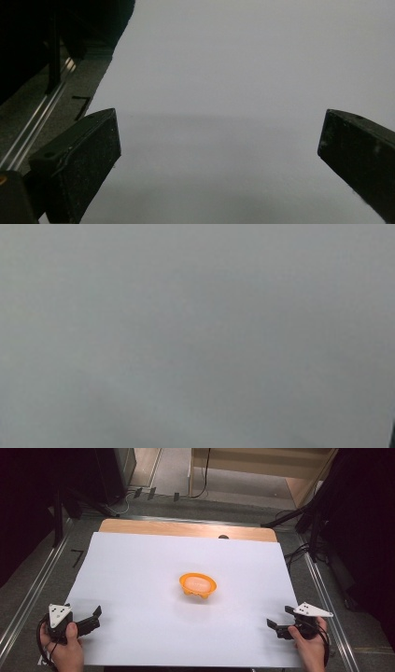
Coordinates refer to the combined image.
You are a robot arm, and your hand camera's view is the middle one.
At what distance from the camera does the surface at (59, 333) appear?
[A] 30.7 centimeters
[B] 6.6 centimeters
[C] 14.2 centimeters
[C] 14.2 centimeters
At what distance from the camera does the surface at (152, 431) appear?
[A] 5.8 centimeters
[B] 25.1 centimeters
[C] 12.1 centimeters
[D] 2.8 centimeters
[C] 12.1 centimeters
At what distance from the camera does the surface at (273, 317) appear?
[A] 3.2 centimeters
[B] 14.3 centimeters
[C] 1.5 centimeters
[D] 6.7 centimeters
[B] 14.3 centimeters
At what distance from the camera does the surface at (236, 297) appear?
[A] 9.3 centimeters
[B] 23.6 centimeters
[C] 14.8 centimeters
[C] 14.8 centimeters
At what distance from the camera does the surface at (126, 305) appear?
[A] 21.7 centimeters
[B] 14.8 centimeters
[B] 14.8 centimeters
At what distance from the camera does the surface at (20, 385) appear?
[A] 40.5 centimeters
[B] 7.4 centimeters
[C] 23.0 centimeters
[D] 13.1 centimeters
[D] 13.1 centimeters
